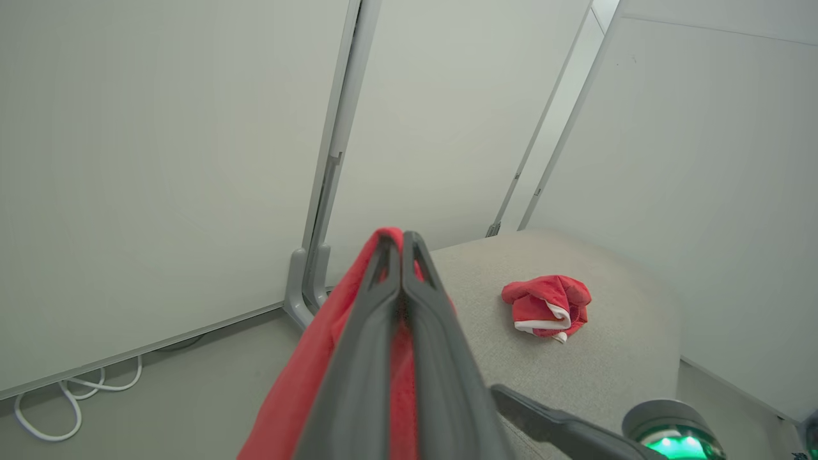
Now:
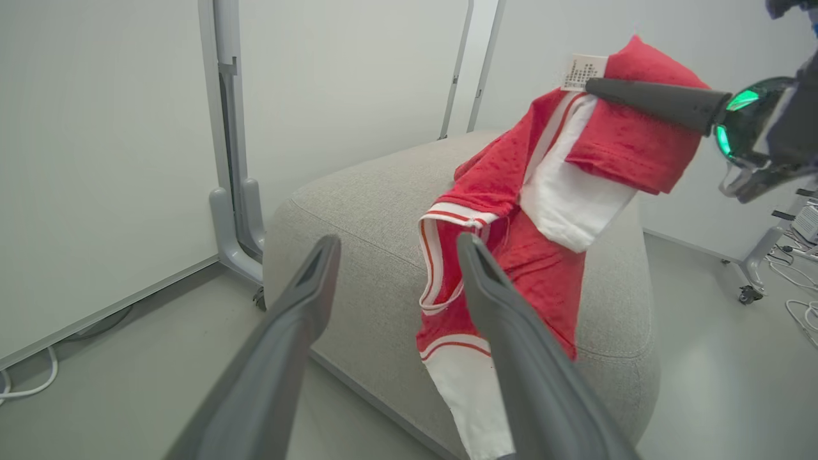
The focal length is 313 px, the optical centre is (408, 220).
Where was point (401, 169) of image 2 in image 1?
[456, 272]
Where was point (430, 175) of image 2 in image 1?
[480, 284]
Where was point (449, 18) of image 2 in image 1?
[521, 126]
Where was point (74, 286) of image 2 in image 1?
[175, 310]
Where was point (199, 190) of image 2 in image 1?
[286, 249]
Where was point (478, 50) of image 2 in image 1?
[544, 154]
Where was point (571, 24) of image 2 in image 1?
[636, 149]
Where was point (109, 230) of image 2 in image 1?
[214, 272]
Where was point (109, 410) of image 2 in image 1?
[170, 423]
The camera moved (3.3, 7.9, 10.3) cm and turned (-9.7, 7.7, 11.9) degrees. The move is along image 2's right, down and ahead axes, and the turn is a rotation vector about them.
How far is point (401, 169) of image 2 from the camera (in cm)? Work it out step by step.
In image 1: (456, 272)
Lens distortion: small
With the camera's turn undone = (456, 272) rotated by (9.7, -7.7, -11.9) degrees = (417, 212)
Disparity in y = 212 - 169 = 43 px
Pixels from centre = 212 - 220 = -8 px
Depth = (focal length * move down - pixels from centre * move ahead) / disparity = (313 * 7.9 - (-8) * 10.3) / 43 = (2472.7 - (-82.4)) / 43 = 2555.1 / 43 = 59.4 cm
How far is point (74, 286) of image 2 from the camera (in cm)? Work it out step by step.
In image 1: (175, 310)
Lens distortion: too large to triangulate
Depth by eye ~ 49.8 cm
